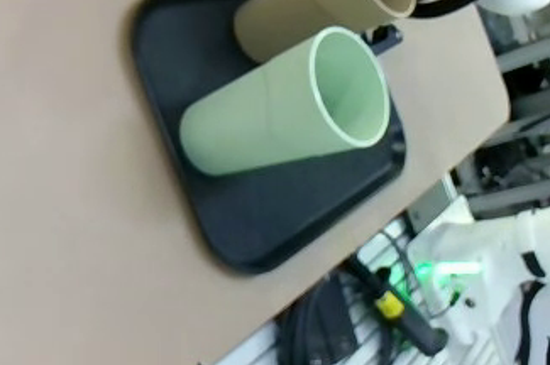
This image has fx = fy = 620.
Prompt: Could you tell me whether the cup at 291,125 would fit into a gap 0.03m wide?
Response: No

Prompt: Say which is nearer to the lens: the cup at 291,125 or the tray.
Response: cup

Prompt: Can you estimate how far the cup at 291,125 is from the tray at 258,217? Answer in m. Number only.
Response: 0.163

